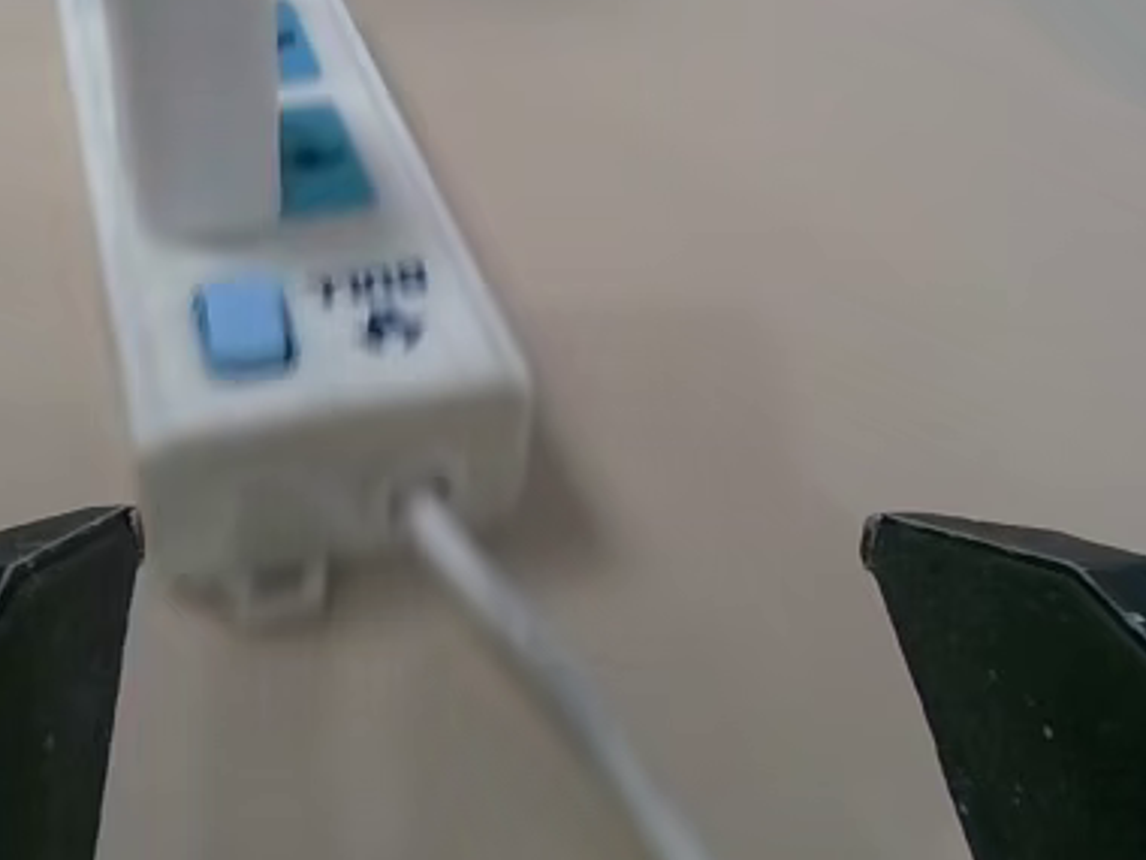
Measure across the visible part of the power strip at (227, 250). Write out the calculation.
Real span ~ 5.8 cm
Endpoints: (103, 270), (451, 215)
Span in pixels = sqrt((451 - 103)**2 + (270 - 215)**2) = 352 px
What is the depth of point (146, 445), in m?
0.16
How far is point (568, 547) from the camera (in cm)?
19.4
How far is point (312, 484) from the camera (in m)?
0.17
